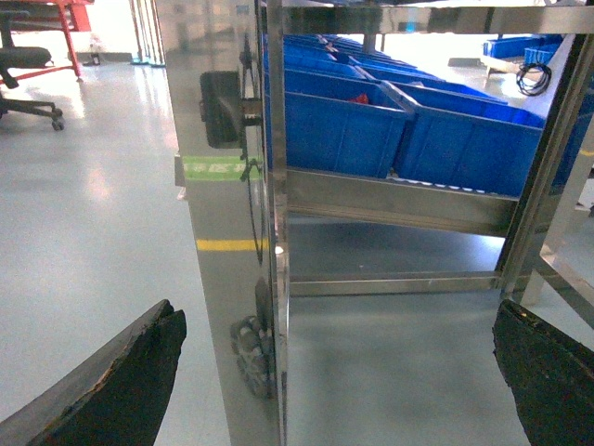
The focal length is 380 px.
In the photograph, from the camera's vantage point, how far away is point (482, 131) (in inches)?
33.13

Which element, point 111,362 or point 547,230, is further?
point 547,230

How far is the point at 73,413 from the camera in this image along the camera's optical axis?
2.43 inches

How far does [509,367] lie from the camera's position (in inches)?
3.71

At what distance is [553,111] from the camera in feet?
2.43

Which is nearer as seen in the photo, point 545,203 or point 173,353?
point 173,353

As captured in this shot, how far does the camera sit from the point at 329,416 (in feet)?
2.21

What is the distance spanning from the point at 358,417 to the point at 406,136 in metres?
0.61

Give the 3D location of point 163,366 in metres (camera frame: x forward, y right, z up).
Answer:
(0.090, -0.033, -0.032)

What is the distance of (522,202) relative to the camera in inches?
32.65

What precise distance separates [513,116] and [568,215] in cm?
48.1

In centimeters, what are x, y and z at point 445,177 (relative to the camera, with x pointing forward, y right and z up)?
(90.3, 34.4, 13.2)

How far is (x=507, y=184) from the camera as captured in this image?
0.92 meters

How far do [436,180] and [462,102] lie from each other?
14.86 inches

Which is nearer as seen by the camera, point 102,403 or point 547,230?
point 102,403

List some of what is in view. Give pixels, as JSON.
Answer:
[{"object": "black office chair", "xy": [28, 65]}]

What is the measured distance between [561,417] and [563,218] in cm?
83.9

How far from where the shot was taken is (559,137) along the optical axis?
0.73 metres
